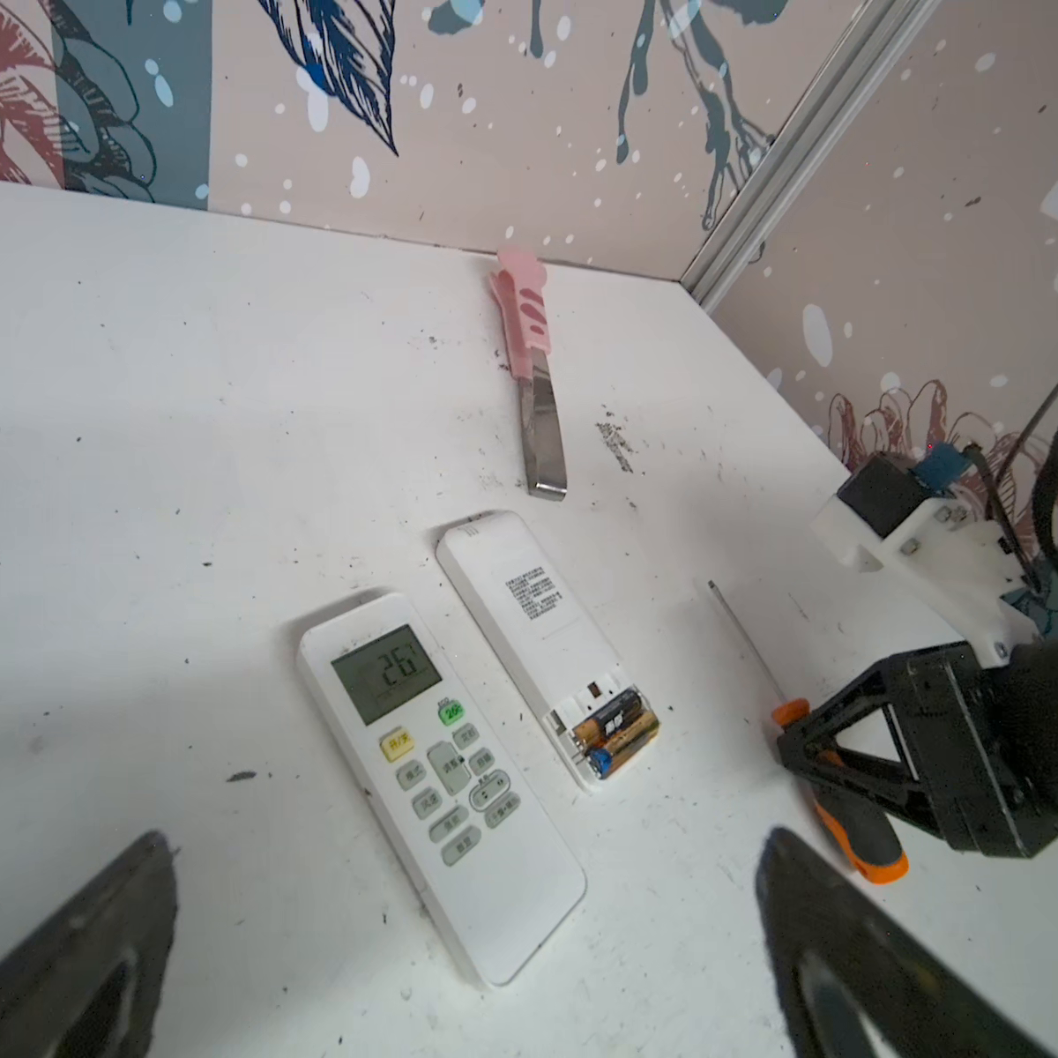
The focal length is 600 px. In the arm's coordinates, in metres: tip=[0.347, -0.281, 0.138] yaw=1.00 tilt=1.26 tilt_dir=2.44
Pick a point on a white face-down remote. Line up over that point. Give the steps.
White face-down remote: pixel (522, 622)
Where the gripper would land: (296, 987)
Gap right in the picture ≈ 0.076 m
Gap up in the picture ≈ 0.130 m
Picture right, in the arm's axes = (cos(yaw), sin(yaw)) = (cos(1.00), sin(1.00)) = (0.540, 0.841)
Picture up, in the arm's axes = (-sin(yaw), cos(yaw)) = (-0.841, 0.540)
Move = gap right · picture right + gap up · picture up = 0.076 · (0.540, 0.841) + 0.130 · (-0.841, 0.540) = (-0.068, 0.134) m
New position = tip + move = (0.347, -0.281) + (-0.068, 0.134) = (0.279, -0.147) m
Distance to move = √((-0.068)² + 0.134²) = 0.150 m
Already lined up (within 0.02 m)? 0.150 ≥ 0.02, so no
